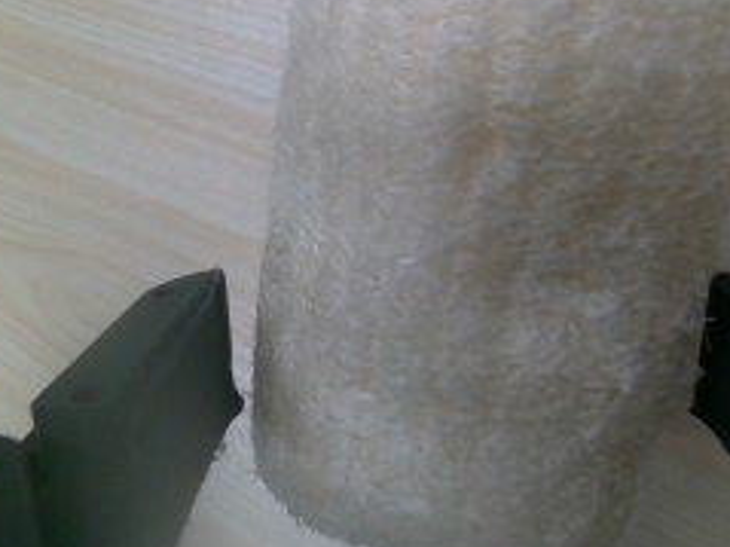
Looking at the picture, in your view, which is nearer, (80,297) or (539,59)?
(539,59)

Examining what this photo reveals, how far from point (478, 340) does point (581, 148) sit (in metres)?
0.022

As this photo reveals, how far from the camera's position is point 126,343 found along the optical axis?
8.1 cm

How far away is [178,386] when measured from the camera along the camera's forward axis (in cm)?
8.2

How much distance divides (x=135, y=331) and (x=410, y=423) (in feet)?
0.119

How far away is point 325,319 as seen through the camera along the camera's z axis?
7.5cm

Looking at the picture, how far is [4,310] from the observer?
0.652 feet

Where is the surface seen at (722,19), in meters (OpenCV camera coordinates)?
(0.034, -0.024, 0.061)

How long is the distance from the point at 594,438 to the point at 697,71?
0.039m

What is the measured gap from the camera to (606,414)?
71 millimetres

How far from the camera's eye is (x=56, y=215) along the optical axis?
0.185 metres

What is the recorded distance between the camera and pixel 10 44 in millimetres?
187

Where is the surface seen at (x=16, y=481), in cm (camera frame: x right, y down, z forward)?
(-3.2, 1.9, 6.3)

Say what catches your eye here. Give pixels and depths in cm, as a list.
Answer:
- towel (493, 255): 6.7 cm

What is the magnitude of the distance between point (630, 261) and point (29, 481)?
0.062 meters

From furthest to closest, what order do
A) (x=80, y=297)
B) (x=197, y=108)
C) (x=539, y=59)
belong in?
(x=80, y=297) > (x=197, y=108) > (x=539, y=59)

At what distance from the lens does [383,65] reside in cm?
6.5

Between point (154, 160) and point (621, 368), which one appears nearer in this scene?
point (621, 368)
